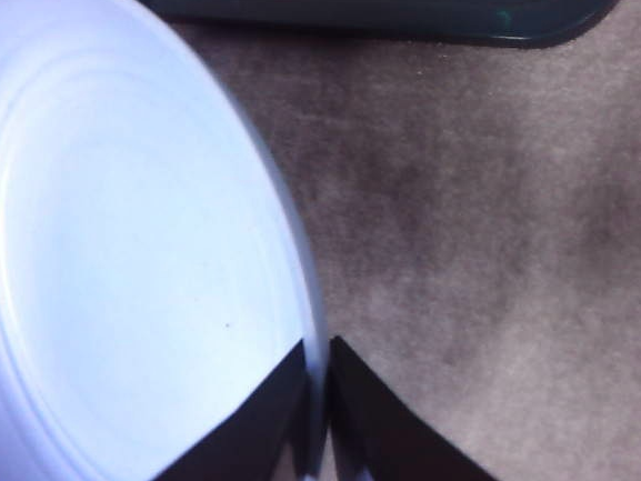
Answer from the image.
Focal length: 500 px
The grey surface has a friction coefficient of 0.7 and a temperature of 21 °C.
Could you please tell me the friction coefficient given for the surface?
0.7
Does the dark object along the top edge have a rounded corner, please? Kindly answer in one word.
Yes
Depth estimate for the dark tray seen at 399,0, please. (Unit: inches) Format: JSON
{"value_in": 6.7}
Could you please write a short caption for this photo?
White dish held above a grey surface
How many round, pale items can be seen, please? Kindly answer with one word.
One
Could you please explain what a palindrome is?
A palindrome is a word or phrase that reads the same forwards and backwards.
